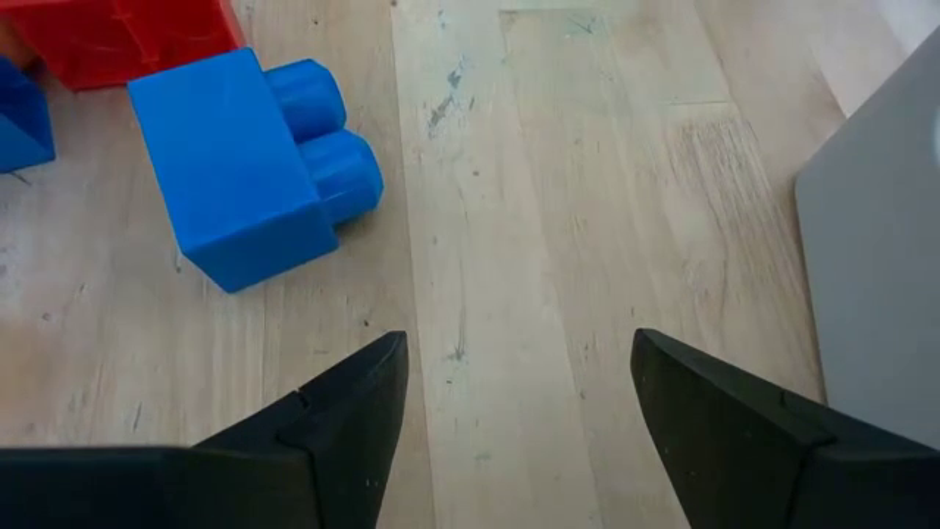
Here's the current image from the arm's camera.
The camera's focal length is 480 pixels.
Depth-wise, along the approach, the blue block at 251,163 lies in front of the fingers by 3.9 cm.
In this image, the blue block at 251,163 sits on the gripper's left.
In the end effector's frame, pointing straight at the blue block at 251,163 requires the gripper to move up.
